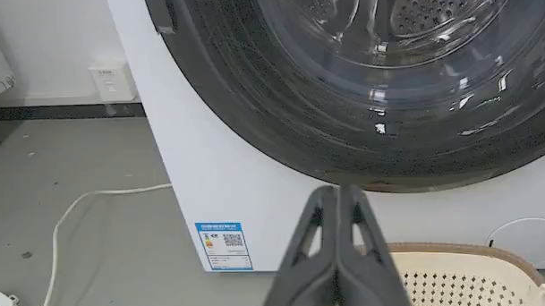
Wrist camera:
Say the depth of the surface at (288, 157). A rough figure will do. 0.51 meters
Camera-to-surface at (94, 40) range? A rough figure will do. 1.16 meters
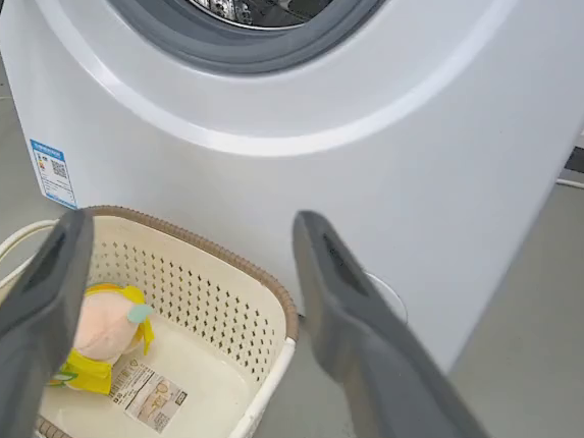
Say the depth of the surface at (67, 280). A rough figure will do. 0.09 meters
Camera-to-surface at (545, 376) range? A rough figure will do. 0.65 meters
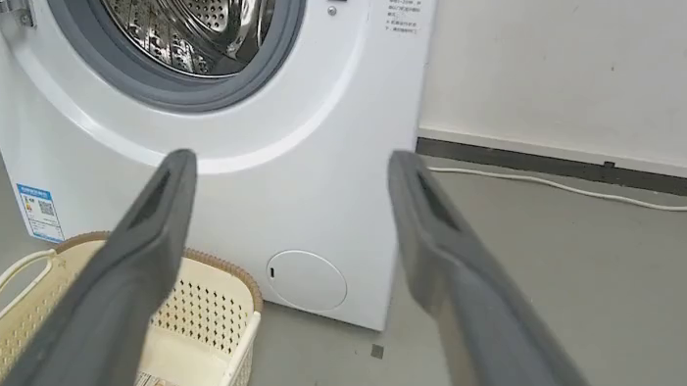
Say the depth of the surface at (620, 334). A rough figure will do. 0.77 meters
Camera-to-surface at (339, 120) range? A rough figure will do. 0.52 meters
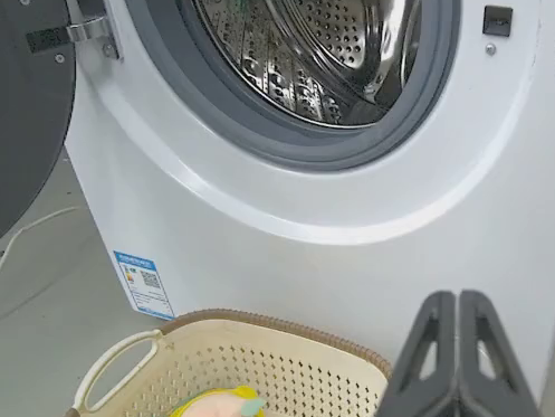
Say the depth of the surface at (389, 207). A rough figure will do. 0.56 meters
Camera-to-surface at (325, 330) range? A rough figure will do. 0.69 meters
